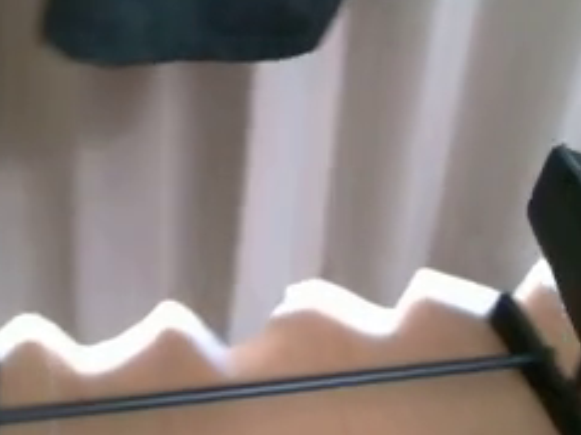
Relative to the camera, is the spot at <108, 253> nearer than the spot at <443, 334>?
(A) No
(B) Yes
Answer:
(B)
How far off is the spot at <448, 30> from whoever took this picture?
(A) 39.2 in
(B) 27.4 in
Answer:
(A)
For this image, determine the depth of the spot at <249, 324>.
(A) 45.3 in
(B) 69.4 in
Answer:
(A)
Is the spot at <506, 23> more than 20 in from where the picture was taken?
(A) Yes
(B) No
Answer:
(A)
Say how far the spot at <249, 324> is from the spot at <506, 23>.
(A) 20.8 in
(B) 34.9 in
Answer:
(A)
The spot at <283, 253> is how far from the camera?
(A) 29.7 in
(B) 67.8 in
(C) 19.6 in
(D) 44.9 in
Answer:
(D)
How far back from the lens is the spot at <40, 426>?
(A) 27.9 in
(B) 40.4 in
Answer:
(B)
